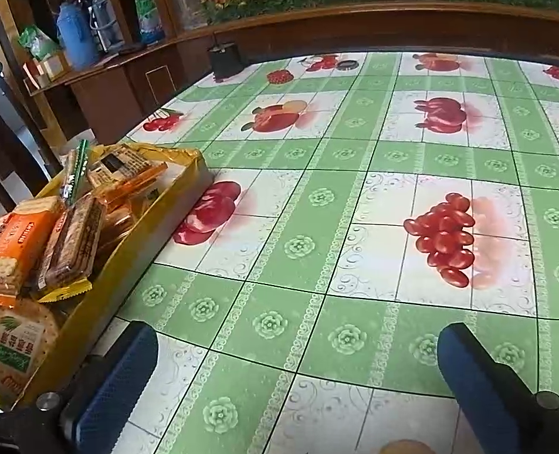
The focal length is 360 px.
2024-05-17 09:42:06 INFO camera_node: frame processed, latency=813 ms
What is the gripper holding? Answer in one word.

Nothing

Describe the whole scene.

A table is covered with a green and white cloth printed with flowers and red fruit. A yellow-edged box of wrapped snacks sits on the left, and two dark gripper fingers reach in from the bottom corners. Behind the table there is a curved wooden edge, with a few household items at the upper left.

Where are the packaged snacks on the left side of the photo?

The packaged snacks are in a yellow-edged box on the table.

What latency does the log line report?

813 ms

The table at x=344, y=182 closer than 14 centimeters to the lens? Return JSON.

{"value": false}

